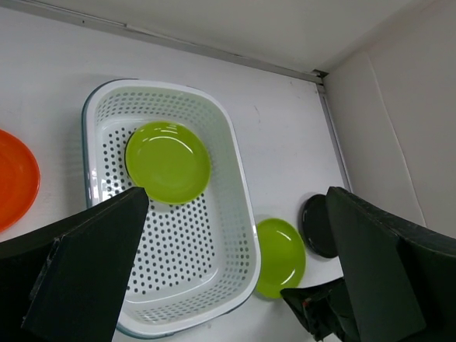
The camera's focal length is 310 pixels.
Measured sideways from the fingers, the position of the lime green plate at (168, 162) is 13cm left.
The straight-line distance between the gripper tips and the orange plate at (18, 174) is 39cm.
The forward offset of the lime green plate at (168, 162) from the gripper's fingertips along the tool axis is 24cm.
